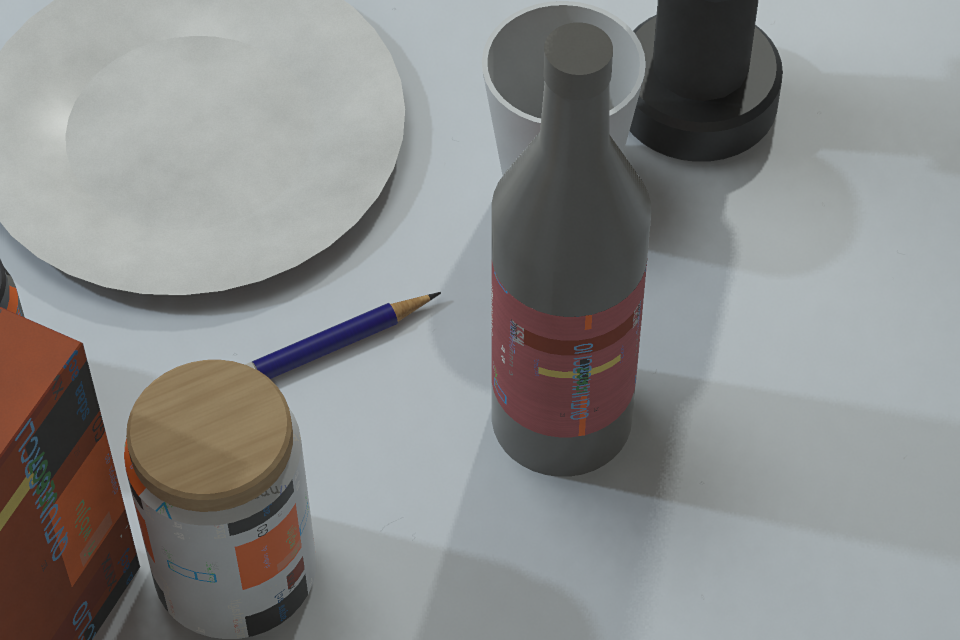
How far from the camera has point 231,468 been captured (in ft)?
3.596

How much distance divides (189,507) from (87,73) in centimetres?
40.3

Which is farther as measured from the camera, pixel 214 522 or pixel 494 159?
pixel 494 159

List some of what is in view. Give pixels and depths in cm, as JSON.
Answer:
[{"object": "jar", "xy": [221, 498], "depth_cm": 109.0}, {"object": "marker", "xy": [337, 336], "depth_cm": 129.4}]

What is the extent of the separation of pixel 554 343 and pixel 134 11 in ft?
1.372

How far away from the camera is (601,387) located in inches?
46.97

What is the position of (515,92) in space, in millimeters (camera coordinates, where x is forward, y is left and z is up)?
(1333, -20, 128)

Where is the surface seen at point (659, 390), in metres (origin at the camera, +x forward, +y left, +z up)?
(1.288, -0.097, -0.038)

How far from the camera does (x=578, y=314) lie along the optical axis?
1.132 m

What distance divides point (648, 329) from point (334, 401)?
0.584 ft

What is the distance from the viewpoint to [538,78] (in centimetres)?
133.6

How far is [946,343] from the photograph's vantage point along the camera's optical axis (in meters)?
1.305

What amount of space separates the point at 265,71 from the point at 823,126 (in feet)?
1.088

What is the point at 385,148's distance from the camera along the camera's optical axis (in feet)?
4.477

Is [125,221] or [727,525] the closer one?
[727,525]

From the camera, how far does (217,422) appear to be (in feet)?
3.643

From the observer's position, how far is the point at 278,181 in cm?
136.5
